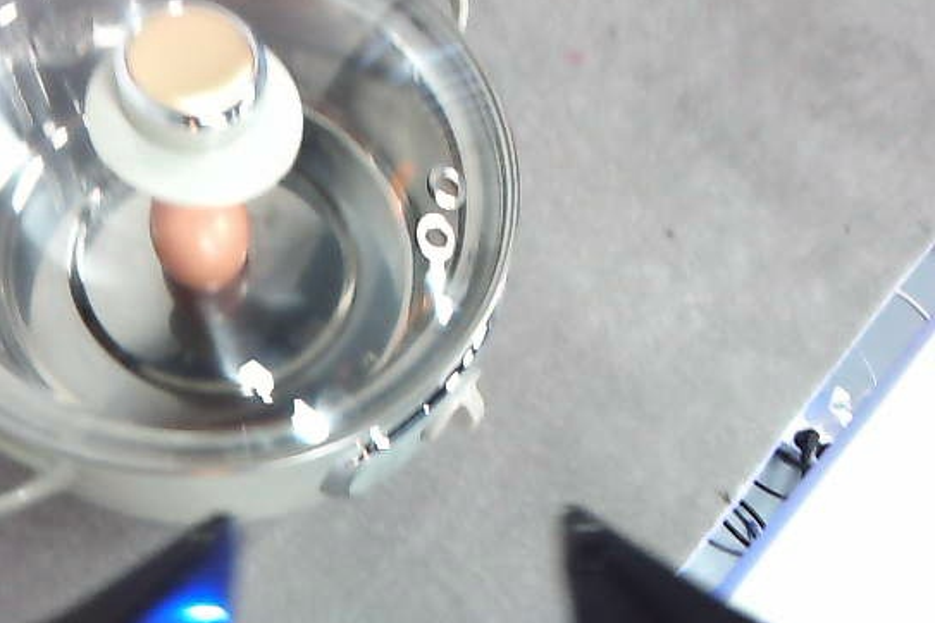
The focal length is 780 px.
the lid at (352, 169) left or right of hand	left
the egg separation from fingertips (inches)	9.0
forward gap from the jaw tips along the approach axis to the lid (inches)	11.5
jaw tips to the pot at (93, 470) forward along the approach axis (inches)	4.7
required lateral move for the pot	left
